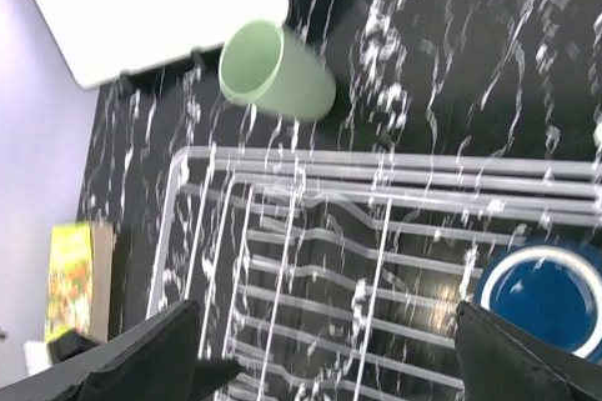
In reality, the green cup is 0.07 m wide.
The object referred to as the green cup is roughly 0.12 m long.
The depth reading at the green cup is 0.43 m.
